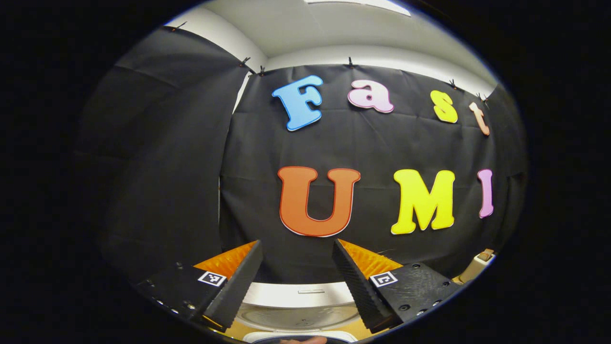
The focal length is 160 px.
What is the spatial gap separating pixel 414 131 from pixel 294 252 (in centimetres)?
80.5

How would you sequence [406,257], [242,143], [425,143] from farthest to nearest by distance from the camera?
[242,143], [425,143], [406,257]

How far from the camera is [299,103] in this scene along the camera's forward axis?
69.8 cm

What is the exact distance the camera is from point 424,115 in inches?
21.86

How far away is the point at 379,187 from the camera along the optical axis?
1.779 ft

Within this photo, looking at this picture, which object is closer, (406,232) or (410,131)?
(406,232)

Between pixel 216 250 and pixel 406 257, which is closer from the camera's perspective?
pixel 406 257

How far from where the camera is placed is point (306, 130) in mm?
667

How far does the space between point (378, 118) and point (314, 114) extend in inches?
11.82

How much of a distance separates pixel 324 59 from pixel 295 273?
1.515 meters

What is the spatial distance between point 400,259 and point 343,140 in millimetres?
648

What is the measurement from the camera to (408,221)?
47.5cm

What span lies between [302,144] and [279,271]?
0.638 m

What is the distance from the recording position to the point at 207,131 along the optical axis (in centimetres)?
59.2

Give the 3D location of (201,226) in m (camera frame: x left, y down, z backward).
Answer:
(0.461, 0.275, -0.524)

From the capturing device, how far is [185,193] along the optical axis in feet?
1.585

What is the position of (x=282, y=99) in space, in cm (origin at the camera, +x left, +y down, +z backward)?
(12.1, -43.2, -71.8)

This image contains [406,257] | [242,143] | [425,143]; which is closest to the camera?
[406,257]

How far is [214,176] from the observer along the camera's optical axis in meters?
0.627

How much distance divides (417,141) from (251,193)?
2.616ft

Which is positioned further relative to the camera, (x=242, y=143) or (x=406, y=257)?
(x=242, y=143)

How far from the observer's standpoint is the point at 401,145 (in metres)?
0.563

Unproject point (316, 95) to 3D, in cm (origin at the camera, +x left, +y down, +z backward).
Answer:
(-5.9, -44.4, -69.2)
